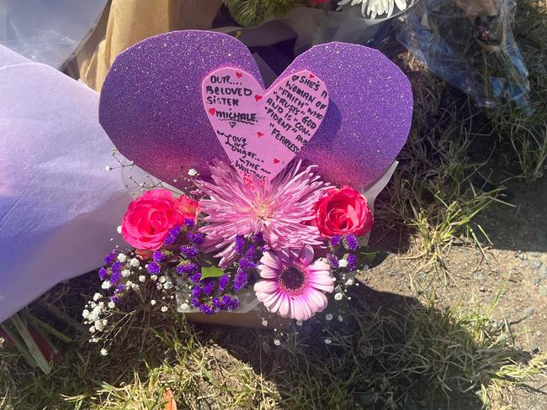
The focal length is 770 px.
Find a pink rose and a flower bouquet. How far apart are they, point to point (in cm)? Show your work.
Pink rose: at (155, 218), depth ~ 80.4 cm
Flower bouquet: at (247, 174), depth ~ 80.8 cm
Difference in the image plane ~ 10.7 cm
Depth difference = 80.8 - 80.4 = 0.4 cm
Distance = sqrt(difference in the image plane**2 + depth difference**2) = sqrt(10.7**2 + 0.4**2) = 10.7 cm
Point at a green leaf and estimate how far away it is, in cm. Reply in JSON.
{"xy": [370, 258], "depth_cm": 82.2}
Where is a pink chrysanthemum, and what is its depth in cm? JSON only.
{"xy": [260, 208], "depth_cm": 81.3}
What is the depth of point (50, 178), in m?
0.840
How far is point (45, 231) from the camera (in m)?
0.838
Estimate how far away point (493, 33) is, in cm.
104.4
